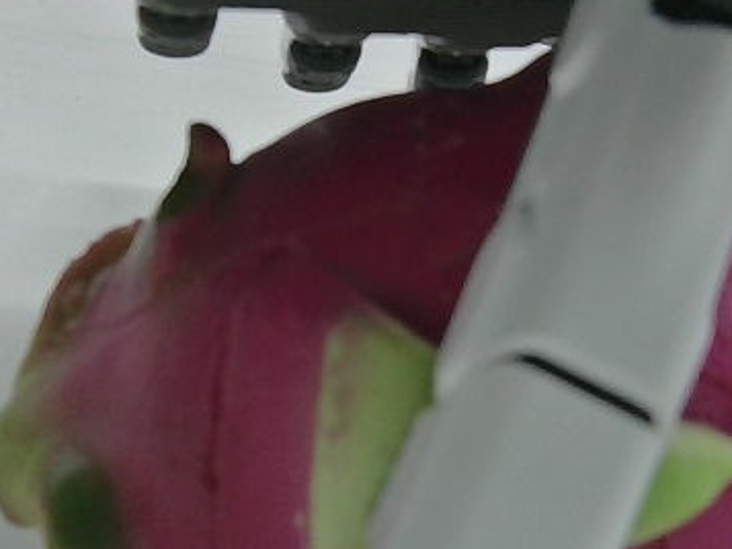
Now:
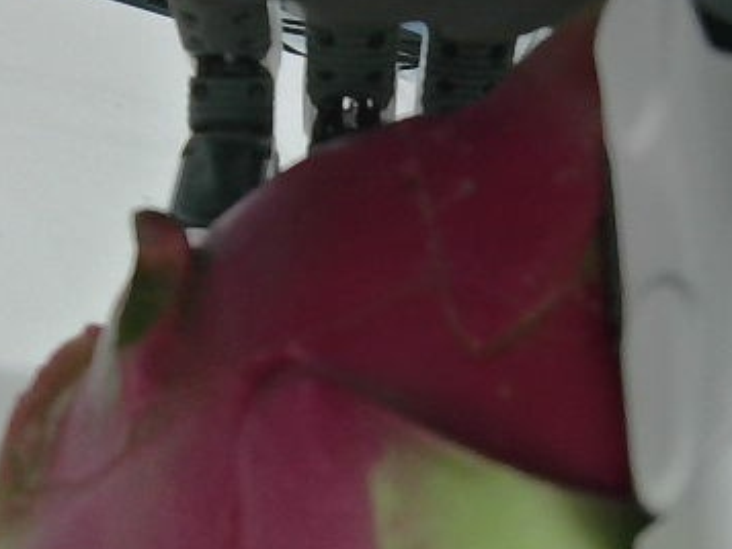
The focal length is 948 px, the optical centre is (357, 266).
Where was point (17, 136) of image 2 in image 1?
hidden
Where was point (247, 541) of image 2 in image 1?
moved
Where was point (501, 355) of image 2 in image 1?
moved
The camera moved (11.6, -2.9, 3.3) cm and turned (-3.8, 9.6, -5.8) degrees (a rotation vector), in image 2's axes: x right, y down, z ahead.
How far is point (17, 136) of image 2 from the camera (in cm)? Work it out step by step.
In image 1: hidden, so can't triangulate
Depth by eye ≈ 36.9 cm
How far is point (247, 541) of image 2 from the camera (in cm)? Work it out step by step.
In image 1: it moved, so can't triangulate
Depth by eye ≈ 7.4 cm
